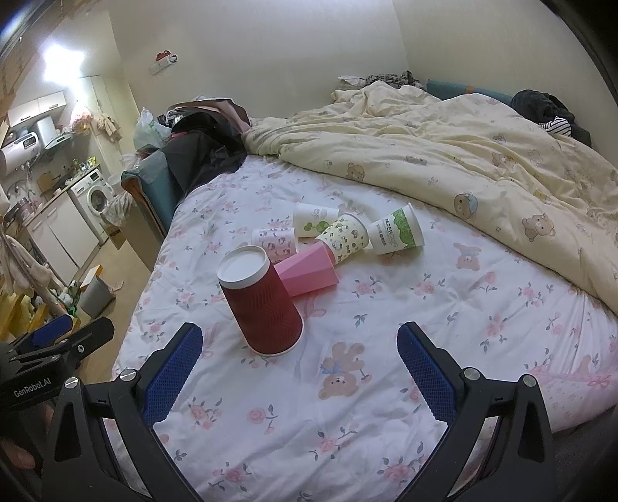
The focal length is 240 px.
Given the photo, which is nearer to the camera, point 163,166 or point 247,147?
point 163,166

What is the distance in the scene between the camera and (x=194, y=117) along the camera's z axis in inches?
39.93

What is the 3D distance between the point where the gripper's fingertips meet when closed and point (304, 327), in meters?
0.194

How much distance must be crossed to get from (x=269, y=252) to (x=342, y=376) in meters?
0.227

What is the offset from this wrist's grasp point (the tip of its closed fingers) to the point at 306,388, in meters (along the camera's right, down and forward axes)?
(0.007, 0.115, 0.115)

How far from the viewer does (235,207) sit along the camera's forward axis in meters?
0.620

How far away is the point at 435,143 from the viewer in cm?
53.4

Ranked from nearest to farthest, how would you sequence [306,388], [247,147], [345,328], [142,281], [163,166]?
[306,388], [345,328], [163,166], [247,147], [142,281]

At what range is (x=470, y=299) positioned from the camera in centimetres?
26.5

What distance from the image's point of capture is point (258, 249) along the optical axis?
0.868 feet

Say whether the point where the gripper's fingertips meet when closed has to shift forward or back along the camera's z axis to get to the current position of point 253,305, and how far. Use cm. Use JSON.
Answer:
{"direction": "forward", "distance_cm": 11.6}

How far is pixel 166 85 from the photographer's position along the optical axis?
1.193 m

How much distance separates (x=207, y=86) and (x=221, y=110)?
43.6 centimetres

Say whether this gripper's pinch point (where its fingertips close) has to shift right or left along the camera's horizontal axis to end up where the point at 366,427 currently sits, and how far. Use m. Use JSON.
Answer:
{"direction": "right", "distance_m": 0.067}

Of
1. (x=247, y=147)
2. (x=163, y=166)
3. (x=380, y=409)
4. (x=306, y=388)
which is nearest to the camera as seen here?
(x=380, y=409)

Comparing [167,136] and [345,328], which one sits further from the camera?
[167,136]

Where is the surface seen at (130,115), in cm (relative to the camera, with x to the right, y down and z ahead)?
(-239.3, -200.0, 228.0)

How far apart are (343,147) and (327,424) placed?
2.025 feet

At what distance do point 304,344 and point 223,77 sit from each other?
1747 mm

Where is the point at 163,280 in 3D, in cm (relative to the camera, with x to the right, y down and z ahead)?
(-27.9, 4.9, 43.2)

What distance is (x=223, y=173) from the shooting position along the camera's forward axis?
2.790 ft

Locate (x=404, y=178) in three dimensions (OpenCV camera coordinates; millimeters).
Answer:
(222, -165, 447)

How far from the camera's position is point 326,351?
0.278 m

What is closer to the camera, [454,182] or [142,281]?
[454,182]

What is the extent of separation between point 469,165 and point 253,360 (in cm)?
60.7

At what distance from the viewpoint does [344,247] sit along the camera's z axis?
1.190ft

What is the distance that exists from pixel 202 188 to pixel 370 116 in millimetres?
816
